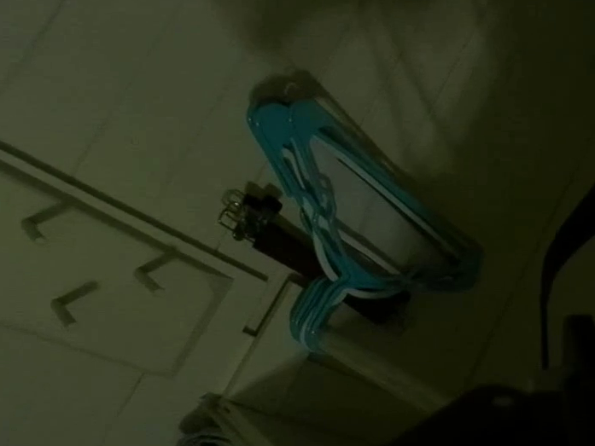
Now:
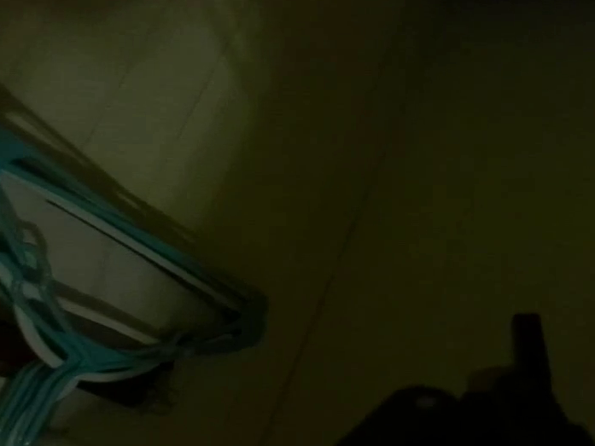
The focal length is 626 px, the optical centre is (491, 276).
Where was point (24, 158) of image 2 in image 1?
[326, 127]
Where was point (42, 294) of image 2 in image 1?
[329, 226]
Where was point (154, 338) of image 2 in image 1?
[398, 271]
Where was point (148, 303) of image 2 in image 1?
[395, 243]
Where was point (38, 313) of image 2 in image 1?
[326, 239]
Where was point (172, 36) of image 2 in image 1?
[426, 36]
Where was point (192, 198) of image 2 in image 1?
[432, 166]
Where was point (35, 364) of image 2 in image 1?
[321, 278]
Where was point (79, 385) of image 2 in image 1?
[347, 297]
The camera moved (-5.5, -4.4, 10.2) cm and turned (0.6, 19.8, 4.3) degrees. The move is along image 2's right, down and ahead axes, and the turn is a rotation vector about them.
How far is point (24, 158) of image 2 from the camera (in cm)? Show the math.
Same point in image 1: (326, 127)
Lens distortion: small
Without the rotation = (326, 127) rotated by (-0.6, -19.8, -4.3) degrees = (47, 132)
Parallax in y = 132 − 158 = -26 px
Pixels from centre = 132 − 276 = -144 px
Depth = (focal length × move down − pixels from centre × move ahead) / parallax = (626 × (-4.4) − (-144) × 10.2) / (-26) = (-2754.4 − (-1468.8)) / (-26) = -1285.6 / (-26) = 49.4 cm
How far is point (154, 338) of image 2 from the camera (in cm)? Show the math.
Same point in image 1: (398, 271)
Lens distortion: small
Without the rotation = (398, 271) rotated by (-0.6, -19.8, -4.3) degrees = (155, 294)
Parallax in y = 294 − 338 = -44 px
Pixels from centre = 294 − 276 = 18 px
Depth = (focal length × move down − pixels from centre × move ahead) / parallax = (626 × (-4.4) − 18 × 10.2) / (-44) = (-2754.4 − 183.6) / (-44) = -2938 / (-44) = 66.8 cm
